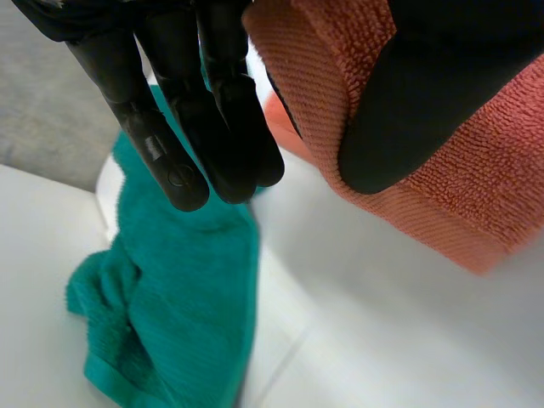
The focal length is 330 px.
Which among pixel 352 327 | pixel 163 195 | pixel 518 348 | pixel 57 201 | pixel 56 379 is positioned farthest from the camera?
pixel 57 201

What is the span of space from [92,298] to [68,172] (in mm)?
398

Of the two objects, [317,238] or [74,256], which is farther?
[74,256]

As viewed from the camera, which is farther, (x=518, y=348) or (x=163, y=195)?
(x=163, y=195)

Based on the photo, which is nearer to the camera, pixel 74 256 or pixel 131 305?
pixel 131 305

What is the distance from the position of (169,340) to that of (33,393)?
0.331ft

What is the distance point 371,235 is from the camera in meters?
0.205

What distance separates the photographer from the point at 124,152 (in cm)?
36.2

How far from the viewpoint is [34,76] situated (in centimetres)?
51.0

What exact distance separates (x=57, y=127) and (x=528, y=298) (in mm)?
653

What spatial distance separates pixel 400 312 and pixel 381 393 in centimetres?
4.5

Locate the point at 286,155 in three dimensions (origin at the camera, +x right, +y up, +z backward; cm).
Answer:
(1.2, 4.3, -28.1)

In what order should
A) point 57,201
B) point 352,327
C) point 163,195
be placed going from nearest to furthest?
point 352,327
point 163,195
point 57,201

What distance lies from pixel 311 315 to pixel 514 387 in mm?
110

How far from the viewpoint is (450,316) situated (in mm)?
165

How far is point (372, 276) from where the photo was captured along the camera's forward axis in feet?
0.649

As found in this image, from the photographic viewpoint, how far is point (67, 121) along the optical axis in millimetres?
563

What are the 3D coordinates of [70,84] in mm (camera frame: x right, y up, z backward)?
(-330, 200, -540)

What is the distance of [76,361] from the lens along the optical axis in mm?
285

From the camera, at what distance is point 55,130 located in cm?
55.9

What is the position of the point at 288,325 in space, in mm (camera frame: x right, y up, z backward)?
(11, -82, -229)

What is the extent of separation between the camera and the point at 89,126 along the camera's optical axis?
585mm

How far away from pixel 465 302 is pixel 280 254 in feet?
0.411
